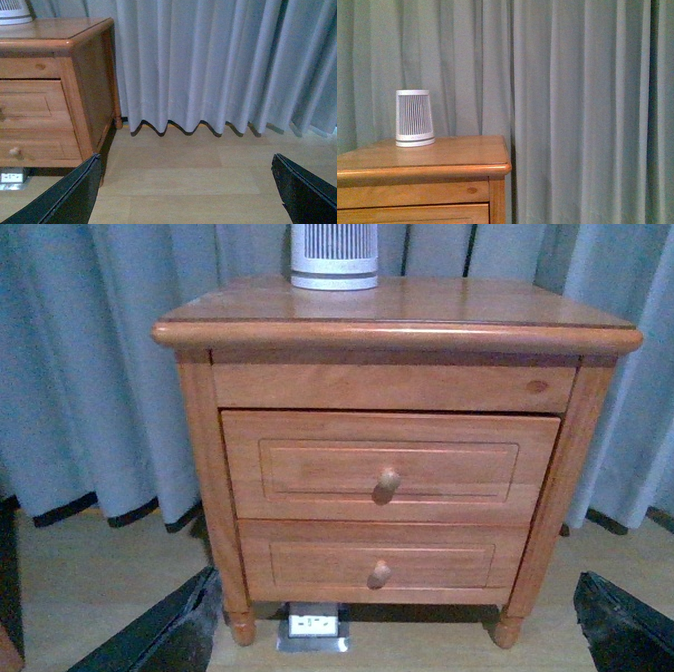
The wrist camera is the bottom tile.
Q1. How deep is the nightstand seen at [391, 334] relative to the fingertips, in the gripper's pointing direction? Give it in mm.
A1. ~333 mm

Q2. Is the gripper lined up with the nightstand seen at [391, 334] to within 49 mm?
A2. yes

